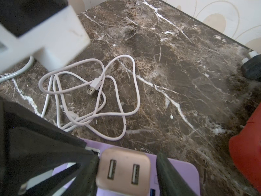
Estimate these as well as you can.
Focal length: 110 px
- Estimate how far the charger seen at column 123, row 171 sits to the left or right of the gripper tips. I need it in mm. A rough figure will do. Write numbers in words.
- four millimetres left
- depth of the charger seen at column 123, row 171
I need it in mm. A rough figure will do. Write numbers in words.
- eighty-one millimetres
